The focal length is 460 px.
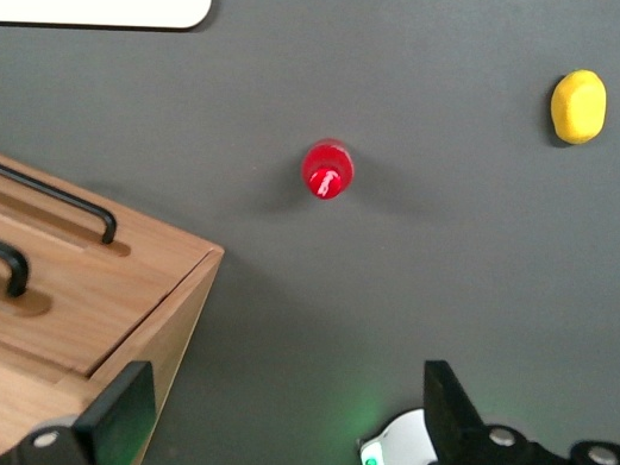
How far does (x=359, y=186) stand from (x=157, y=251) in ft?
0.814

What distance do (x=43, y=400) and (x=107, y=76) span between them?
15.80 inches

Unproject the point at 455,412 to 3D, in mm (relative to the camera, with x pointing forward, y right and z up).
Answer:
(108, 34, -42)

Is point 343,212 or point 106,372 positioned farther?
point 343,212

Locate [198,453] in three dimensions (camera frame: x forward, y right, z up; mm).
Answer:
(674, -162, -320)

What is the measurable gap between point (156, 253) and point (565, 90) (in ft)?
1.581

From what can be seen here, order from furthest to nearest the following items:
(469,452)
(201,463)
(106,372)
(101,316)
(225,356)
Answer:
(201,463) > (225,356) > (101,316) > (106,372) > (469,452)

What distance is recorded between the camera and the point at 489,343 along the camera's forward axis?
61.6 centimetres

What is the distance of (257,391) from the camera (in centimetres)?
64.5

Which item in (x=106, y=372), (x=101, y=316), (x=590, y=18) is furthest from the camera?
(x=590, y=18)

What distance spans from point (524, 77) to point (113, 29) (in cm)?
48.3

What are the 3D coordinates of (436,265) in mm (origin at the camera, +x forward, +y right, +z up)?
(589, 161, -42)

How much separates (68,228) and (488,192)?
0.473 meters

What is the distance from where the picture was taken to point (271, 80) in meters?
0.533

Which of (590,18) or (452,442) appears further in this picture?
(590,18)

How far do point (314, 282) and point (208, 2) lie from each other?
1.179ft

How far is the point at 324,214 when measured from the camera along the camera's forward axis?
575mm

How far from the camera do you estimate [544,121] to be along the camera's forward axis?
0.537 meters

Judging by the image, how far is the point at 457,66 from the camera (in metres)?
0.523

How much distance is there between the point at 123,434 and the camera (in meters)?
0.125

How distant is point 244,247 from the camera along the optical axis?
1.934ft

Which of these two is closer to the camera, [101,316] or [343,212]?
[101,316]

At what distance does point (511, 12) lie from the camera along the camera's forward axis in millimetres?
506
